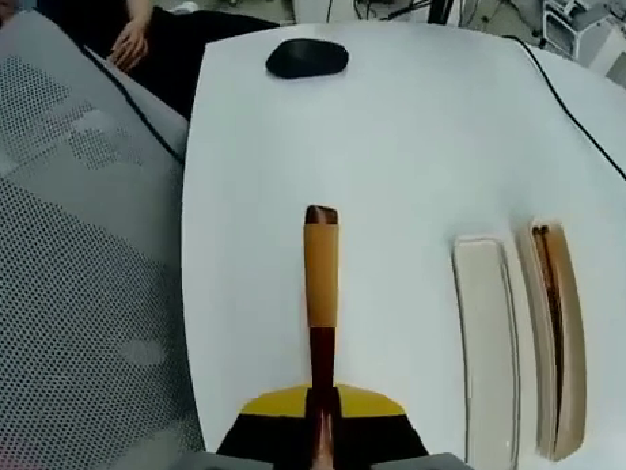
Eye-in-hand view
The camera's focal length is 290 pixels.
Relative to the camera, the cream case lid located at x=486, y=349 sits at a depth of 19.4 centimetres.
Relative to the camera, pixel x=245, y=246 sits at a depth of 23.9 centimetres.
Relative to the camera, the wooden-handled utensil located at x=321, y=309 sits at a depth of 12.8 centimetres.
Relative to the camera, pixel x=268, y=150 sits at a depth of 27.7 centimetres.
Relative to the camera, pixel x=88, y=196 sits at a depth of 19.7 centimetres.
Relative to the camera, pixel x=450, y=341 sits at a depth of 20.0 centimetres.
